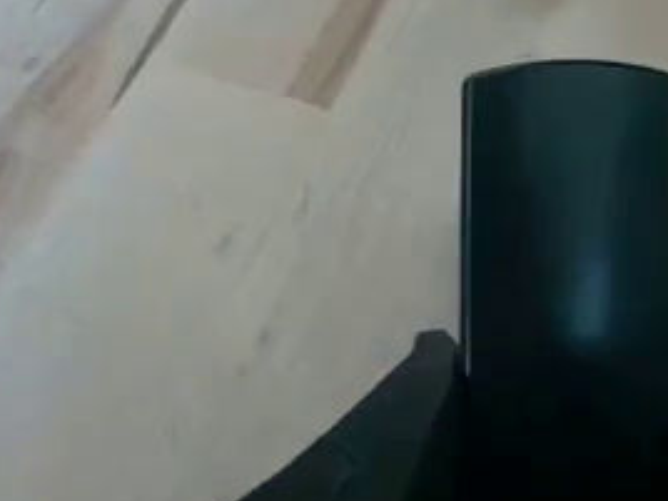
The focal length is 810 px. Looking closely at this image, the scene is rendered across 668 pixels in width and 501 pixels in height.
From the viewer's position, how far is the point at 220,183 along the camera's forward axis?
17.1 cm

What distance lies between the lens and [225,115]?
17.8 centimetres

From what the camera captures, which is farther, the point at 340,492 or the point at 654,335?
the point at 654,335

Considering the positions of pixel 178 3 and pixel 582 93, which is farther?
pixel 178 3

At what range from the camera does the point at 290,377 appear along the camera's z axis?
0.498ft

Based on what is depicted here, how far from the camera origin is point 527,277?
0.306 feet

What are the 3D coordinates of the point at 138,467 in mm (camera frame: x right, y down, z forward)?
(-33, 38, 151)

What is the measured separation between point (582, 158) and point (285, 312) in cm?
7.6

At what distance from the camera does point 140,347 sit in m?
0.160

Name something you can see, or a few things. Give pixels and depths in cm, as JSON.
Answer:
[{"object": "stapler", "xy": [569, 317], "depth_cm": 9.1}]

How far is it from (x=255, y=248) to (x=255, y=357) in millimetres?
22

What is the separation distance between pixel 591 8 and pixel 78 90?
0.114 m

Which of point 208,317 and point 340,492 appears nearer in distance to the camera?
point 340,492

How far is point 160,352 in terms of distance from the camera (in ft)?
0.520

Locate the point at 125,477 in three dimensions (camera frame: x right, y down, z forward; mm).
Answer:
(-35, 39, 150)

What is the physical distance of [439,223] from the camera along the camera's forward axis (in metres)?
0.158

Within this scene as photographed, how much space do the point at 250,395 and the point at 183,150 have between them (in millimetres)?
55

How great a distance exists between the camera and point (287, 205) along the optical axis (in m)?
0.166
